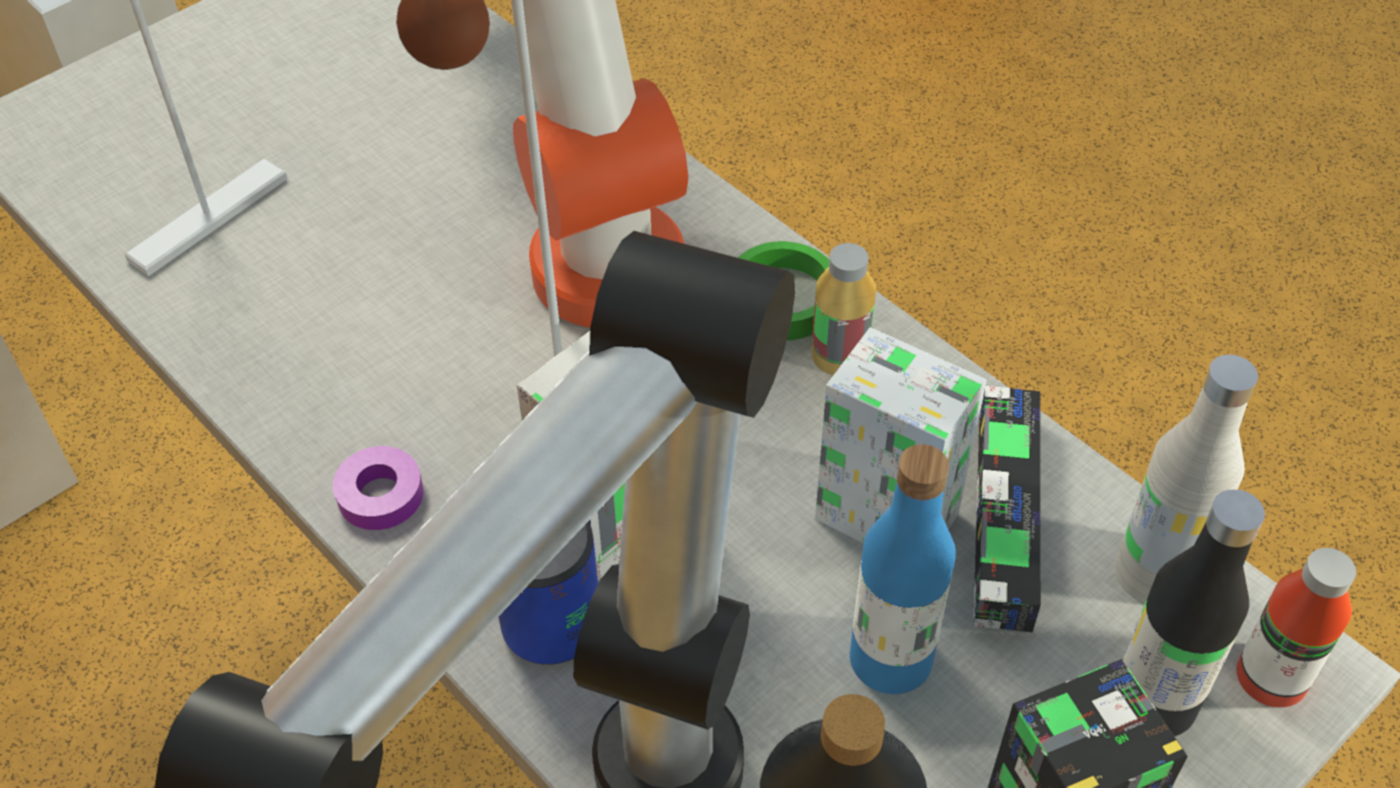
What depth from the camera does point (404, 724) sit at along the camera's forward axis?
2.060 metres

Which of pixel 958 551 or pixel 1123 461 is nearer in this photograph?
pixel 958 551

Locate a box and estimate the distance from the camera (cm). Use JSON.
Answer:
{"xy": [1008, 511], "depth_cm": 116.9}

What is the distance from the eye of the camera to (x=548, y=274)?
3.519 ft

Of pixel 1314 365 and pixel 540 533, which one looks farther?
pixel 1314 365

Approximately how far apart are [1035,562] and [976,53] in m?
1.960

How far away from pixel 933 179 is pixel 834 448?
166.0 centimetres

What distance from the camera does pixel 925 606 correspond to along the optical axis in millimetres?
1029

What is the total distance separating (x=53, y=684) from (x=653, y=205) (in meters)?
1.285

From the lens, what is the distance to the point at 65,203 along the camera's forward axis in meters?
1.441

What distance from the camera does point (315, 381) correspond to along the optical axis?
130.4 centimetres

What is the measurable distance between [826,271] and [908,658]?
0.328 meters

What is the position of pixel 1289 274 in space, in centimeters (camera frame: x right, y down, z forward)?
(95.8, -19.4, 256.4)

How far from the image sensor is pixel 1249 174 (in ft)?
8.908

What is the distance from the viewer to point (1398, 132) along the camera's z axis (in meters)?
2.781

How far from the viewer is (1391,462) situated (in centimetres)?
232.0

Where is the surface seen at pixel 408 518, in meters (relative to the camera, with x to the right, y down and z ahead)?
(-0.225, 0.096, 1.215)

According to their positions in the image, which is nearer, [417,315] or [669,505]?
[669,505]
